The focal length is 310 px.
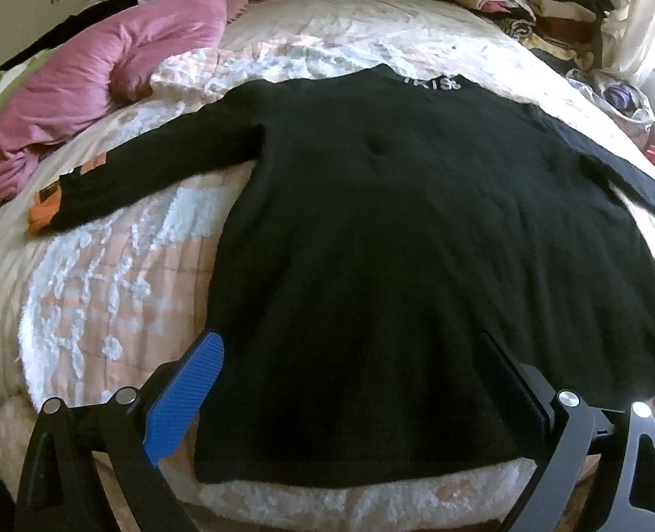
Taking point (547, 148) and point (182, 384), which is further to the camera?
point (547, 148)

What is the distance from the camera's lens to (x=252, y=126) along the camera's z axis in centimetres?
28.0

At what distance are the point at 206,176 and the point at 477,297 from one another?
25.6 cm

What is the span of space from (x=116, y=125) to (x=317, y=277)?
0.45 m

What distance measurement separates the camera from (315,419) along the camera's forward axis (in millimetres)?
155

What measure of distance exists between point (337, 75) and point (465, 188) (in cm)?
29.8

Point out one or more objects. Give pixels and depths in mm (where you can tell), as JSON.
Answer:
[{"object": "black long-sleeved sweater", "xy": [410, 241], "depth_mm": 205}, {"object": "pink duvet", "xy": [88, 98]}]

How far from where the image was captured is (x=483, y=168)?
26.2 centimetres

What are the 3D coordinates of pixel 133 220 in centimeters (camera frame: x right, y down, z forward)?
(-18.2, -3.9, 24.1)

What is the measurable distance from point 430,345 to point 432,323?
14mm

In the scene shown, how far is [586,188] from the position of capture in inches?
9.71

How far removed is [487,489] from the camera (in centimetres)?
13.7

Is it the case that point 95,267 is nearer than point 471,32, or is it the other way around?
point 95,267

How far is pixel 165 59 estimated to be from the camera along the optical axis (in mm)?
424

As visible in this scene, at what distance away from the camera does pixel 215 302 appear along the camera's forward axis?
0.603ft

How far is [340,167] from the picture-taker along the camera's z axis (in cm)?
25.1

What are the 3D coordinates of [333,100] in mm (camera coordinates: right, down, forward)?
(5, -194, 324)

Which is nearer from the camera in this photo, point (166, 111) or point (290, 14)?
point (166, 111)
